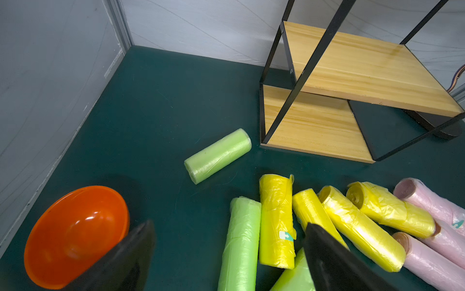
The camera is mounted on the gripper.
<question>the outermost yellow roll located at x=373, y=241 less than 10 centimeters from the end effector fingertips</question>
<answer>no</answer>
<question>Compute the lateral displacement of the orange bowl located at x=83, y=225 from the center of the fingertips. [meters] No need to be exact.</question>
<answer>Maybe 0.22 meters left.</answer>
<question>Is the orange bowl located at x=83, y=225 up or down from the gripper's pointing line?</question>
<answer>In the tool frame, pointing straight at the orange bowl located at x=83, y=225 requires the gripper to move down.</answer>
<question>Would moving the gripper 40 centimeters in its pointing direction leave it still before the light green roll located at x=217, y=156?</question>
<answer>no</answer>
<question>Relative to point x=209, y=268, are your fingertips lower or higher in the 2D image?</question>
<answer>In the 2D image, the fingertips appear higher than point x=209, y=268.</answer>
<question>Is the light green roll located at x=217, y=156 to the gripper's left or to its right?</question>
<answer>Confirmed: left.</answer>
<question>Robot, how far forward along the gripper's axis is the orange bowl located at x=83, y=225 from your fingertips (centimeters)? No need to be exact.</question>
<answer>10 centimeters in the pointing direction.</answer>
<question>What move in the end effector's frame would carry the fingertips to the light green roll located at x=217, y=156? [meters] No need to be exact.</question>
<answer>Shift 0.03 meters left, 0.08 meters down and 0.20 meters forward.</answer>
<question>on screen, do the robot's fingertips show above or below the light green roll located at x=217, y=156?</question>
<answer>In the photo, the robot's fingertips are below the light green roll located at x=217, y=156.</answer>
